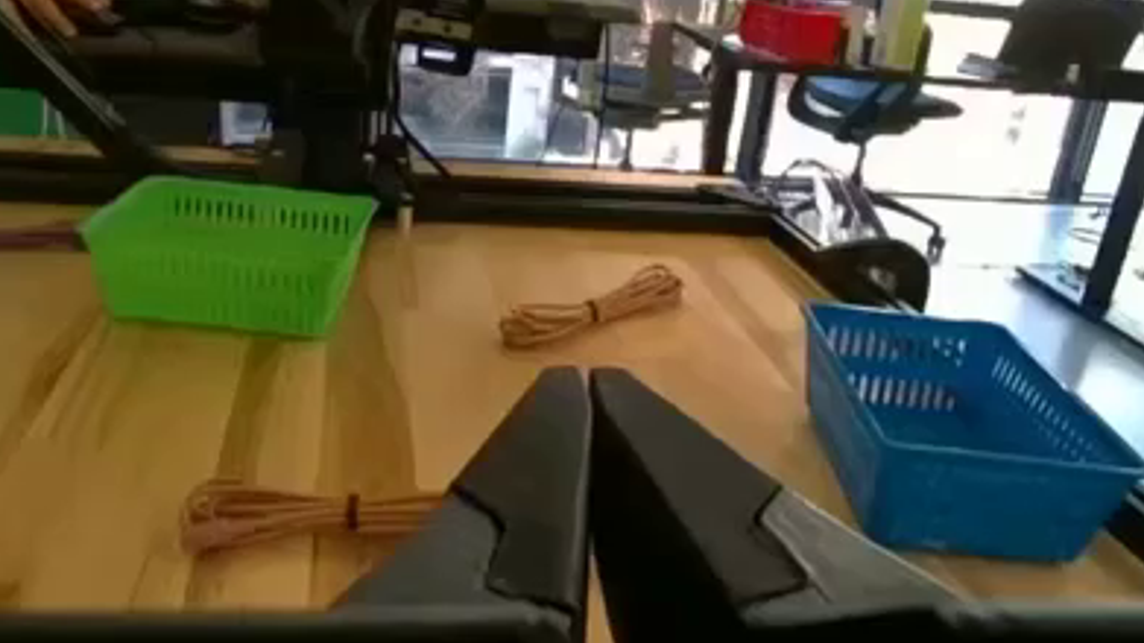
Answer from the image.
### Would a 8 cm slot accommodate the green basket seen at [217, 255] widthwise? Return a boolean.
false

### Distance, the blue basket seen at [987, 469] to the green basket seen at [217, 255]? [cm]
39.2

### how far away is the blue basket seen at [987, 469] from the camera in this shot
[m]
0.382

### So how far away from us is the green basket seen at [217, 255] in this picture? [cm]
52.7

